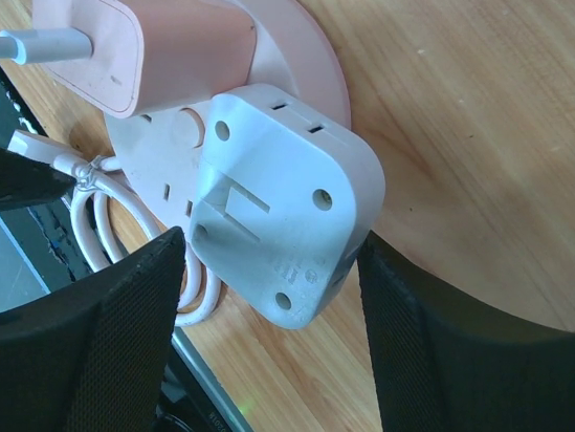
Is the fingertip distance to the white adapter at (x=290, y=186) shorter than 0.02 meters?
No.

